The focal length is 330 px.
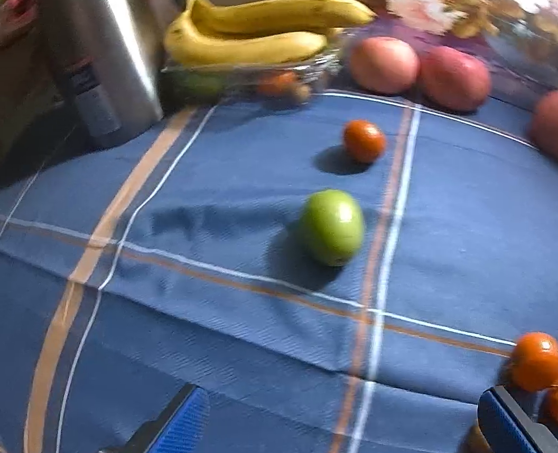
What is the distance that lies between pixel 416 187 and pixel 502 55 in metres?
0.235

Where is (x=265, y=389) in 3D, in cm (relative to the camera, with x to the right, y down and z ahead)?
(-1.0, 9.1, 16.6)

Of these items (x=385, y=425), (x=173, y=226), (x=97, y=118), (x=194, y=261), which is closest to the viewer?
(x=385, y=425)

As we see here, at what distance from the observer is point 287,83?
0.993ft

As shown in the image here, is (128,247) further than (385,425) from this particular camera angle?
Yes

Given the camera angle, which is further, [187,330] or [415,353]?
[187,330]

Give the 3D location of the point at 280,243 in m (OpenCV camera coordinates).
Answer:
(0.001, 0.011, 0.222)

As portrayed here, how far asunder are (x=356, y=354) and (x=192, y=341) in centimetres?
10.1

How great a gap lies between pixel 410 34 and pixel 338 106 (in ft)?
0.462

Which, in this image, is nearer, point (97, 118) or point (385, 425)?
point (385, 425)

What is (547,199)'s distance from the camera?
218 millimetres

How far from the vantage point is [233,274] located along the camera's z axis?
21.2 cm

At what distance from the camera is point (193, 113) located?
0.334 meters

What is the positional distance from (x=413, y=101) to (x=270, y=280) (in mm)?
243

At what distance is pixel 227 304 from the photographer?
200 millimetres

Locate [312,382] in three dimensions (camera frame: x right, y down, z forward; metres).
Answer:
(0.017, 0.087, 0.165)

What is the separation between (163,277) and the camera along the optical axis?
219 mm

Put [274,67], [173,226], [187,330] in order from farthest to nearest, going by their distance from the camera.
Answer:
[274,67], [173,226], [187,330]

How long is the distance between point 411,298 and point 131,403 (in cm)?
19.4

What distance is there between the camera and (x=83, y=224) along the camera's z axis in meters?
0.266

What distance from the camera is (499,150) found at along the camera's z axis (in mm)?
257

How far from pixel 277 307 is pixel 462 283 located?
0.123 meters

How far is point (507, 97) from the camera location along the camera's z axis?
1.014ft
